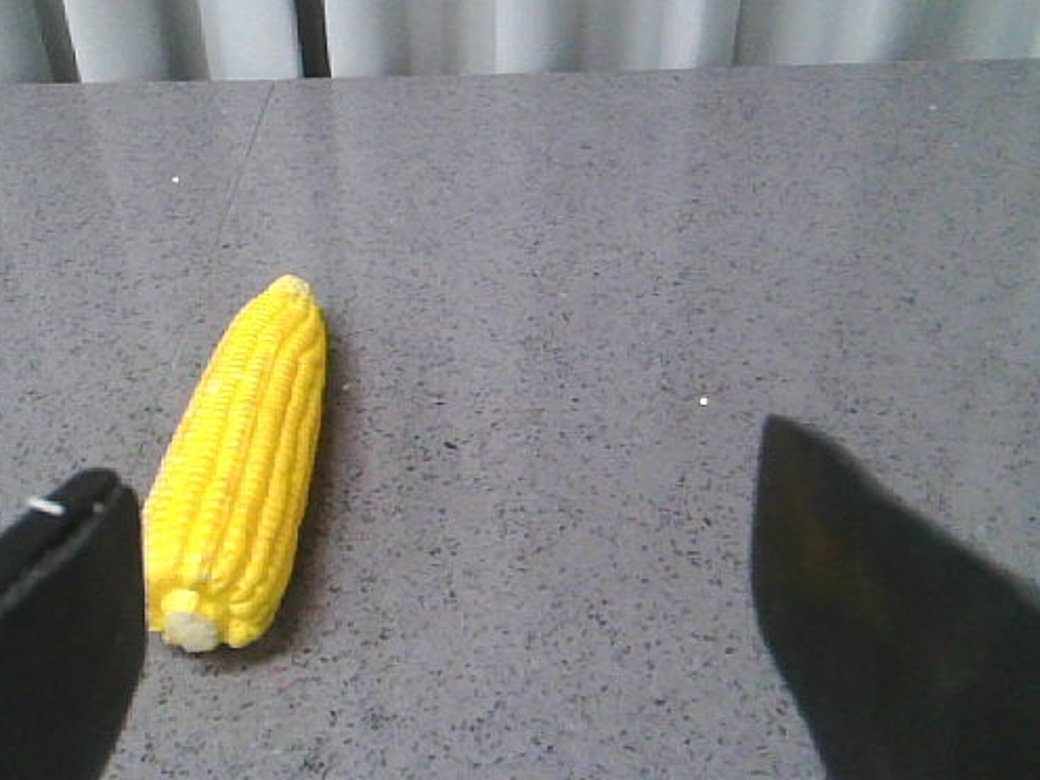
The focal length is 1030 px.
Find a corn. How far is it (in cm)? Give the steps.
Position in the image: (223, 508)
Endpoints: (170, 448), (309, 478)
Apparent span = sqrt((309 - 170)^2 + (478 - 448)^2) = 142 px
Real span ≈ 4.8 cm
Depth = focal length * real span / apparent span = 1030 * 4.8 / 142 = 34.8 cm
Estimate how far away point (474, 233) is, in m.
0.539
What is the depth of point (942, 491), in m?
0.382
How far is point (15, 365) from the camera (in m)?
0.460
